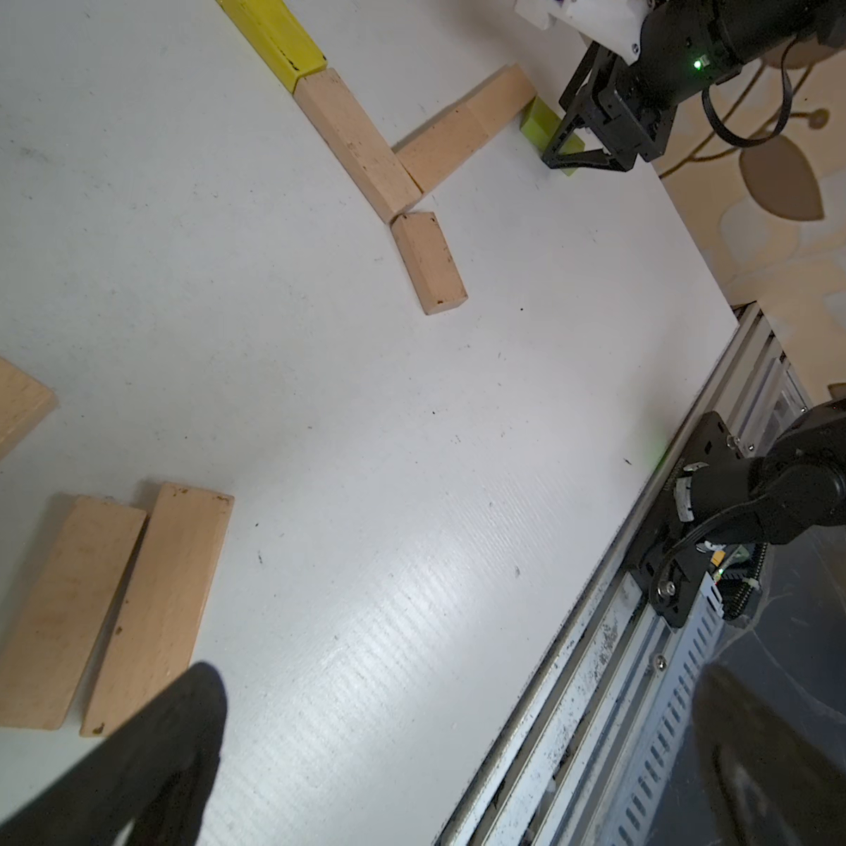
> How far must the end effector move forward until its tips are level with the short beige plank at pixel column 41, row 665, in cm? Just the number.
4.9
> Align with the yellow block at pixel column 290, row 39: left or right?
left
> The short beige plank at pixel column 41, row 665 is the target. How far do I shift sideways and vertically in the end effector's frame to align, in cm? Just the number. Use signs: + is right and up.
(-14.6, -5.8)
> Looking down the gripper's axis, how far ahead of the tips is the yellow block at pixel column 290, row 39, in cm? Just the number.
28.2
